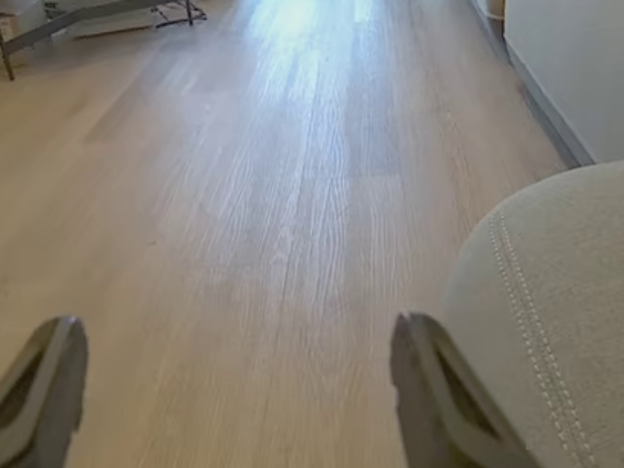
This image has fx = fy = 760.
How far into the scene is point x=312, y=48, counting from the camera (meters)?

2.17

Of the two, point x=540, y=152 and point x=422, y=115, which one is farther back?

point x=422, y=115

quick q: point x=161, y=86 under 3 metres from the cam? Return a boolean.

True

Given 3 metres, is point x=120, y=195 nearer the camera than that? Return a boolean.

True

